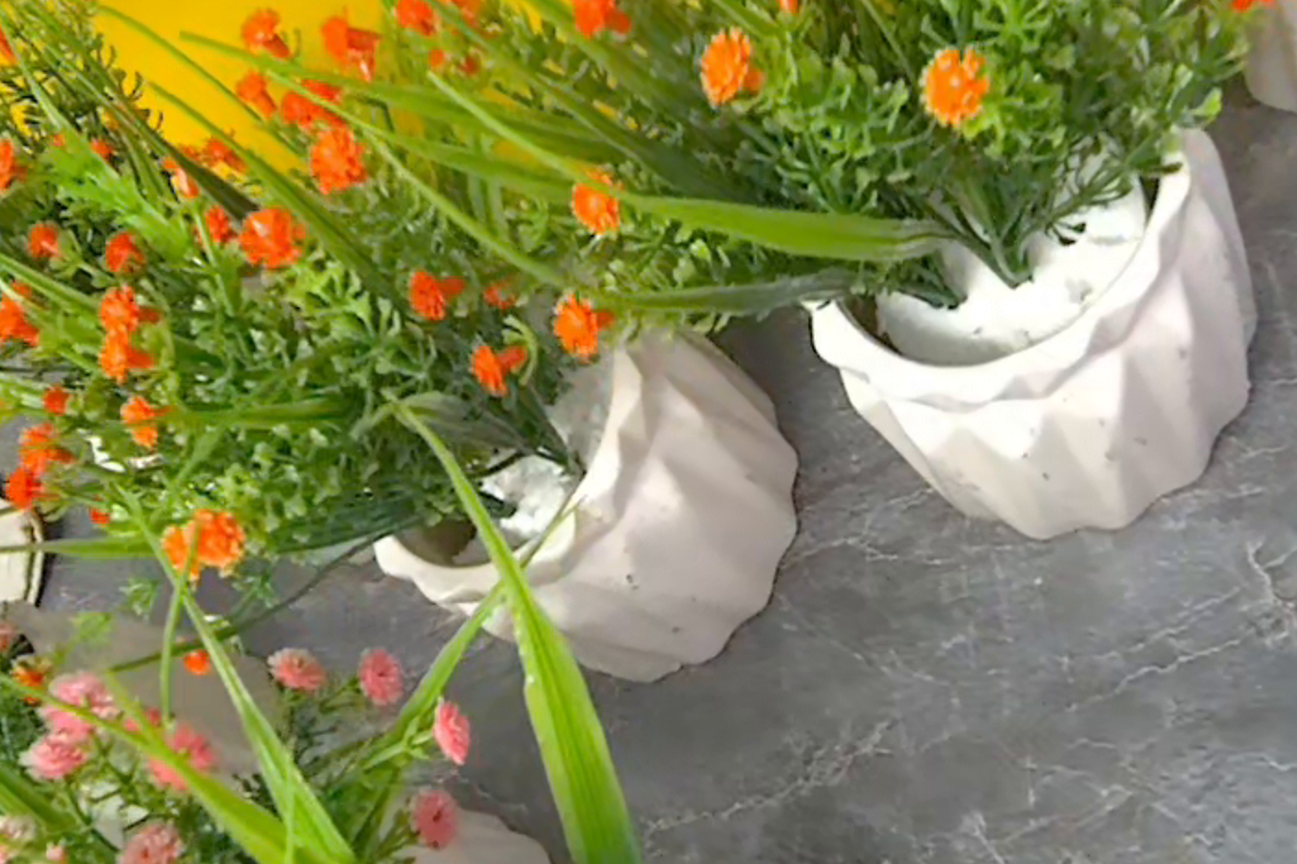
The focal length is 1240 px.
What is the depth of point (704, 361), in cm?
30.5
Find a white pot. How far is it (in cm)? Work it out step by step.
Location: (1059, 432)
Edge pixels: (899, 450), (1249, 282)
Span in the image = √((1249 - 899)² + (450 - 282)²) = 388 px
Real span ≈ 7.8 cm
Depth = focal length · real span / span in the image = 1240 · 7.8 / 388 = 24.9 cm
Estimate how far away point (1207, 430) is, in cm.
27.8
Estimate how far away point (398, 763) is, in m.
0.215
